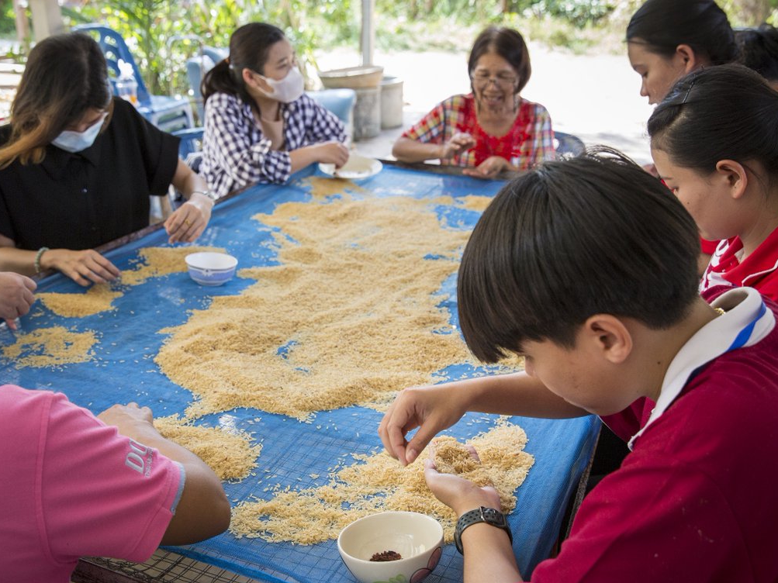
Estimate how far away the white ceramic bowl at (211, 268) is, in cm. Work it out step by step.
Edges: (185, 264), (238, 264)
True span ≈ 16.9 cm
Apparent span = 238 − 185 = 53 px
Focal length ≈ 740 px
Distance = focal length × true span / apparent span = 740 × 16.9 / 53 = 236.0 cm
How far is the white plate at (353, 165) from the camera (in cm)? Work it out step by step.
Edges: (318, 165), (382, 168)
True span ≈ 30.9 cm
Apparent span = √((382 − 318)² + (168 − 165)²) = 64 px
Distance = focal length × true span / apparent span = 740 × 30.9 / 64 = 357.3 cm
